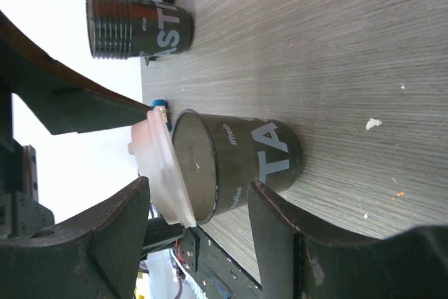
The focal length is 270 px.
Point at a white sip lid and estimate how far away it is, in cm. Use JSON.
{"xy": [150, 146], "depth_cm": 16.5}
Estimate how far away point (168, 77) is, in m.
0.50
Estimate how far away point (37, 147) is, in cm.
66.0
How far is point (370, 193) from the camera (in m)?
0.18
